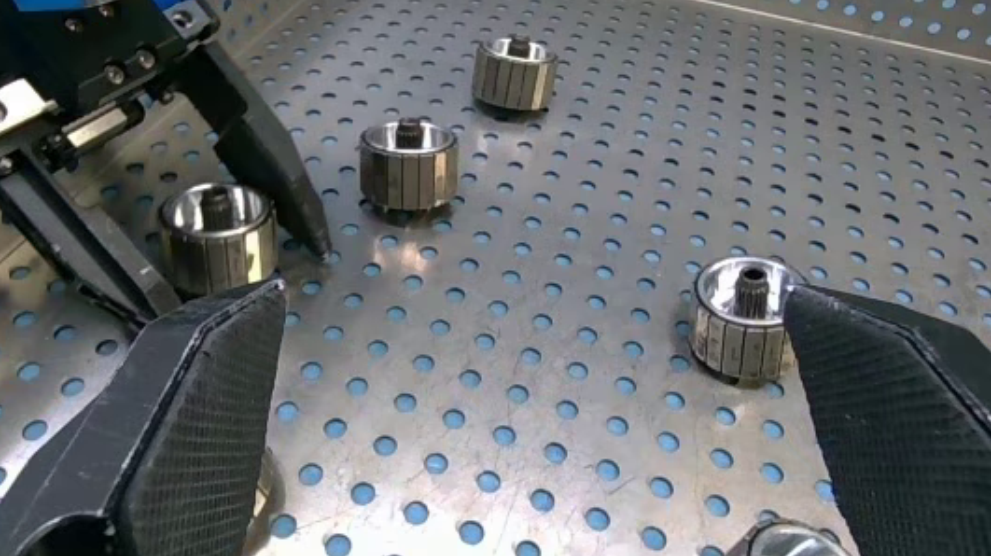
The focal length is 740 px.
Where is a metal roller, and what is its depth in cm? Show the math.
Position in the image: (741, 291)
Edges: (737, 379), (751, 258)
Span in pixels = √((751 - 737)² + (379 - 258)²) = 122 px
True span ≈ 3.7 cm
Distance = focal length · true span / span in pixels = 740 · 3.7 / 122 = 22.4 cm
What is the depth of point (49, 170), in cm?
20.9
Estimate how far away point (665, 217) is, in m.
0.278
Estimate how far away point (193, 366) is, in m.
0.072
